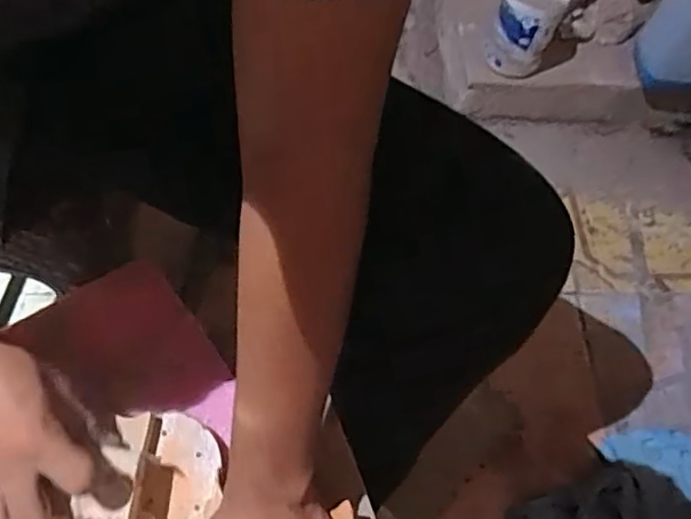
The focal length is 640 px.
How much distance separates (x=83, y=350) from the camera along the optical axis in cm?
49.0

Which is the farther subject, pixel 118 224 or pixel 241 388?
pixel 118 224

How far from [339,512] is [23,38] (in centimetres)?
37.4

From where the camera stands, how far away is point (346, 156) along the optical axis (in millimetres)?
322

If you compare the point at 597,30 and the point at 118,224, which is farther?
the point at 597,30

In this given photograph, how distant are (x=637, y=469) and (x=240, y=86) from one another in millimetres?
849

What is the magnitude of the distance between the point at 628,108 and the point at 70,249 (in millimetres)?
1052

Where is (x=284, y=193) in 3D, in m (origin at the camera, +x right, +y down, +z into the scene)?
(-0.031, -0.031, 0.321)

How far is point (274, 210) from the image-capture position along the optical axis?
324mm

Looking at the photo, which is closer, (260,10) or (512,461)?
(260,10)

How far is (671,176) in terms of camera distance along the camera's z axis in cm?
129.6

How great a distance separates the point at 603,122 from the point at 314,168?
43.03 inches

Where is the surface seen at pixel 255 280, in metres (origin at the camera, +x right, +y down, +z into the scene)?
(-0.050, 0.012, 0.349)

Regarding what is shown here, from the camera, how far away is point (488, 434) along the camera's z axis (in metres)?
0.972

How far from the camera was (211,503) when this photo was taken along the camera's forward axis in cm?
45.1

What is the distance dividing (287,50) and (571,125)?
109.3cm

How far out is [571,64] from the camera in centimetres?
129.2

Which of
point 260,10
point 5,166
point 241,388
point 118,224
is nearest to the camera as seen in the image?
point 260,10

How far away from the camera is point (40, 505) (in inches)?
14.32

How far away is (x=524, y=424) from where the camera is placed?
975mm

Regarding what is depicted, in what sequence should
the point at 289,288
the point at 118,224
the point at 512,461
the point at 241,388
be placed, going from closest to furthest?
the point at 289,288 < the point at 241,388 < the point at 118,224 < the point at 512,461

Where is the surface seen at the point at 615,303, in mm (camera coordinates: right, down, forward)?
(459, 82, 1166)

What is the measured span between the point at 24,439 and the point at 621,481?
83.5 cm
